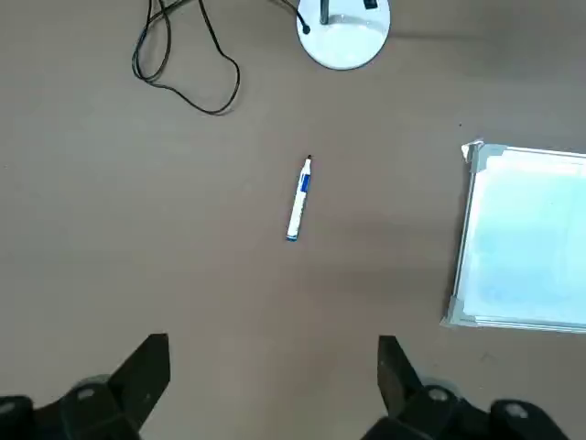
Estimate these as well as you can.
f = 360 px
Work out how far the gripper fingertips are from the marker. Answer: 40.7 centimeters.
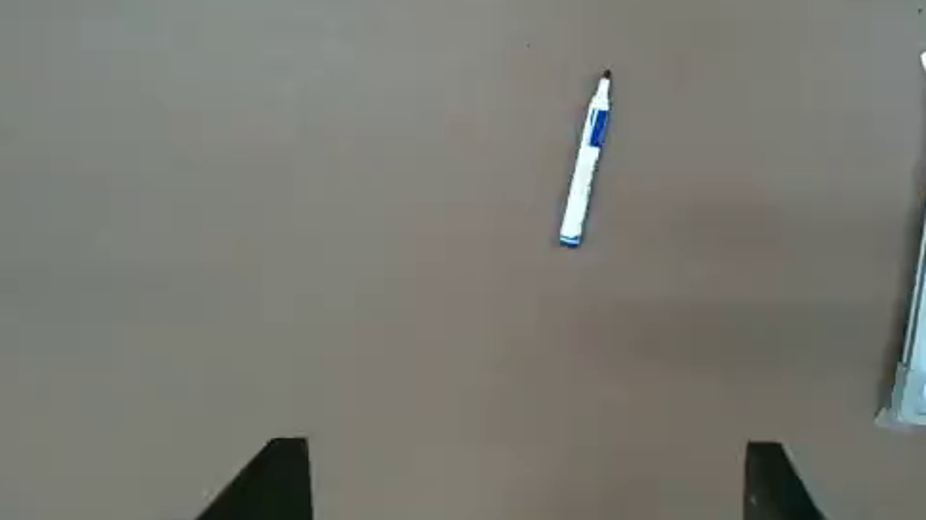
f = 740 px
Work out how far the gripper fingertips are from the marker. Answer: 40.9 centimeters.
